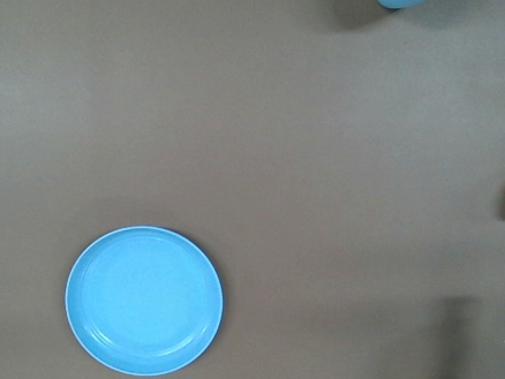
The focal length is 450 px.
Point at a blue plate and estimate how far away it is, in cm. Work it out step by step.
Pixel: (143, 294)
Opposite edges: (66, 300), (221, 300)
Span in pixels = 221 - 66 = 155 px
Actual span: about 19.8 cm
Distance from the camera = focal length * actual span / span in pixels = 450 * 19.8 / 155 = 57.5 cm
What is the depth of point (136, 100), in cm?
54.0
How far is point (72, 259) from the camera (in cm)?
57.7
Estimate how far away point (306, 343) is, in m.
0.593
